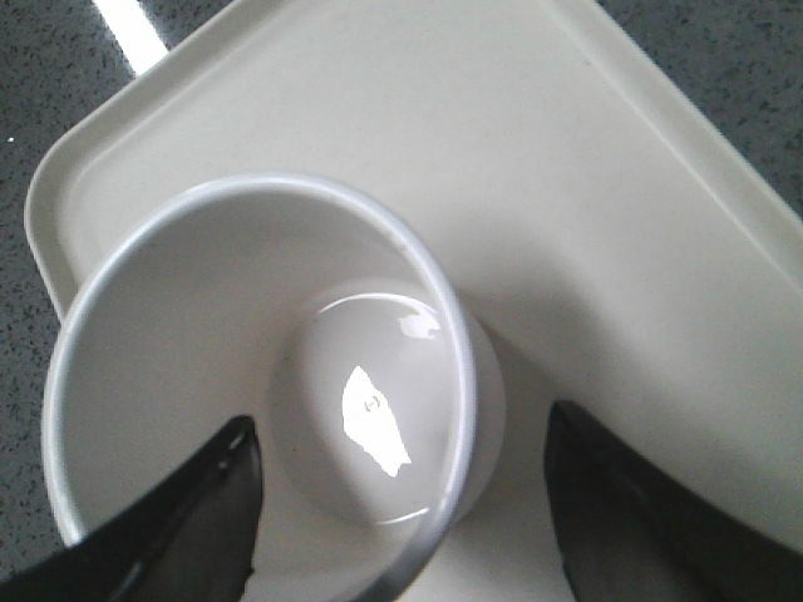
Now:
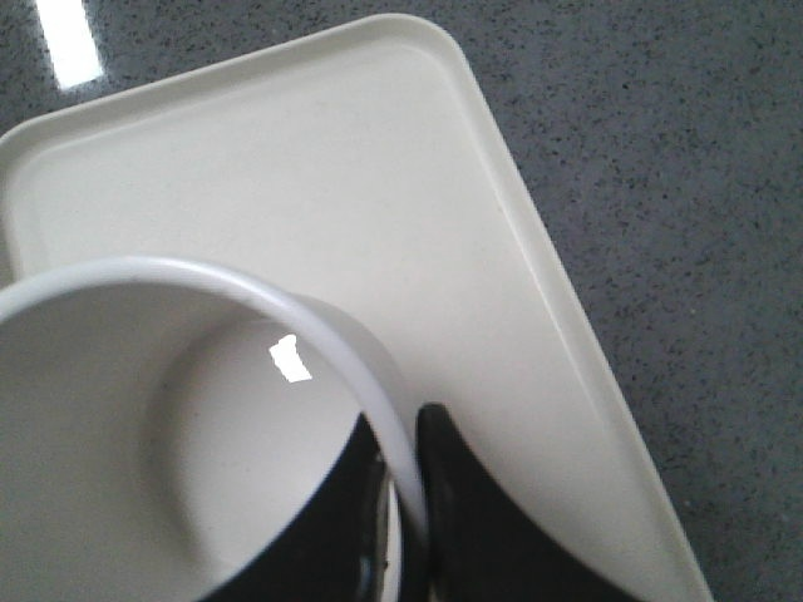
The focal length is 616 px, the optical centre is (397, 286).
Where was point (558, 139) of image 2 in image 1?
out of view
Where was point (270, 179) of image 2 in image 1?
[308, 122]
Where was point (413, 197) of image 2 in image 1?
[474, 86]
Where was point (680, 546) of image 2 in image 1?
out of view
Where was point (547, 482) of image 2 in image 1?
[743, 389]
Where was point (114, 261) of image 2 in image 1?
moved
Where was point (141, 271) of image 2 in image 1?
moved
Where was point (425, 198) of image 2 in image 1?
[489, 82]
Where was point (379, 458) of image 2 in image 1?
on the gripper
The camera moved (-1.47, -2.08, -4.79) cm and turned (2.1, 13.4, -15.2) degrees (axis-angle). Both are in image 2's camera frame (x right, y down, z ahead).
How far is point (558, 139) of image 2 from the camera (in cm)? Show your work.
Same point in image 1: out of view, so can't triangulate
Depth by eye ≈ 28.4 cm
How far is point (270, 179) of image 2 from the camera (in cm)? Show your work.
Same point in image 1: (308, 122)
Lens distortion: small
With the camera's turn undone = (308, 122) rotated by (-2.1, -13.4, 15.2) degrees = (203, 100)
Parallax in y = 100 − 179 = -79 px
Pixels from centre = 100 − 286 = -186 px
Depth = (focal length × move down − pixels from centre × move ahead) ÷ parallax = (616 × (-2.08) − (-186) × (-4.79)) ÷ (-79) = (-1281.28 − 890.94) ÷ (-79) = -2172.22 ÷ (-79) = 27.5 cm
